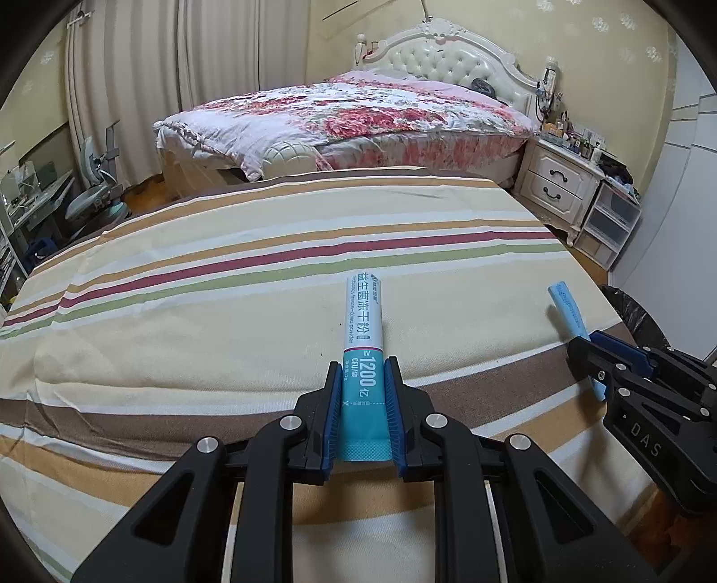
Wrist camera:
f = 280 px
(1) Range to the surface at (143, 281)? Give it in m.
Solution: 0.179 metres
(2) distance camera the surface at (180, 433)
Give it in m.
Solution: 0.109 metres
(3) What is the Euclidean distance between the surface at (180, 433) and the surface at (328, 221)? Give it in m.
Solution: 0.198 metres
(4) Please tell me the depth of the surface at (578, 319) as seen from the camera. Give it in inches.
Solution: 5.6 inches
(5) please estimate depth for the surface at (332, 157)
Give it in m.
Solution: 0.473 metres
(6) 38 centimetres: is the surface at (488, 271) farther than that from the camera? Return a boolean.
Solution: false
